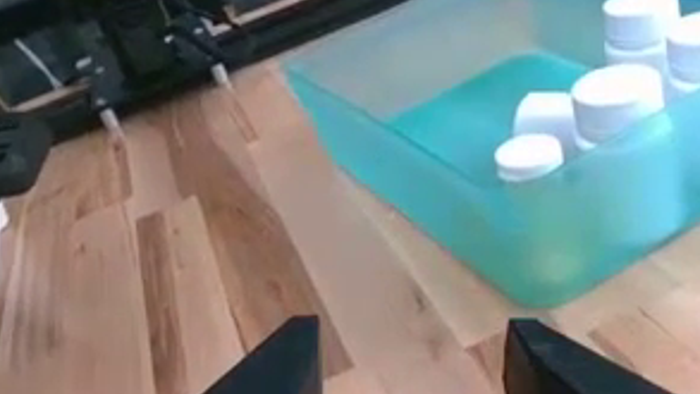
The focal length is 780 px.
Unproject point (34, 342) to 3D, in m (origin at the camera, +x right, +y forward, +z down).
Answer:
(-0.178, 0.434, 0.083)

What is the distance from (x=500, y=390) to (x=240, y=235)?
0.214 metres

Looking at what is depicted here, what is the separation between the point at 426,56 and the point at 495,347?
0.273 m

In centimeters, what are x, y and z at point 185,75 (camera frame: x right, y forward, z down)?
(-15.4, 72.5, -11.4)

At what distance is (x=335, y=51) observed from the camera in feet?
1.679

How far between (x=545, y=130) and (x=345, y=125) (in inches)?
4.66

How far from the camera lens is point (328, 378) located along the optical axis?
334mm

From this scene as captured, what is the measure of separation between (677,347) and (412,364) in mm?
105

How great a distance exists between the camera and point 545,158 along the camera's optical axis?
31.0 cm

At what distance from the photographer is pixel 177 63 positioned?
0.730 meters

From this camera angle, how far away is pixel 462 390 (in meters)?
0.305

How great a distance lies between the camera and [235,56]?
2.449 ft

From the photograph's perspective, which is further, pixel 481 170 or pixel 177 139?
pixel 177 139

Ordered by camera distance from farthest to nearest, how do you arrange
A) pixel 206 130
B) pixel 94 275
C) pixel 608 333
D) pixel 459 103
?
pixel 206 130, pixel 459 103, pixel 94 275, pixel 608 333

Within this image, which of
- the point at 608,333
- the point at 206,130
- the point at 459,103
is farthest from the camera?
the point at 206,130

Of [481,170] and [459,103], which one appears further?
[459,103]

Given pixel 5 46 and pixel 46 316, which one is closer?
pixel 46 316

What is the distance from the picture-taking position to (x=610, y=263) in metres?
0.327

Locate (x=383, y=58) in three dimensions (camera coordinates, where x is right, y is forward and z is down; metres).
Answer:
(0.023, 0.528, -0.094)

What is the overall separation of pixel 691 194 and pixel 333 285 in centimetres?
17.3

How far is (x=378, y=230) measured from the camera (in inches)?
16.68

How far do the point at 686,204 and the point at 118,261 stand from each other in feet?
1.090

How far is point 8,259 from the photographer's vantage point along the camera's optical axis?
1.759ft
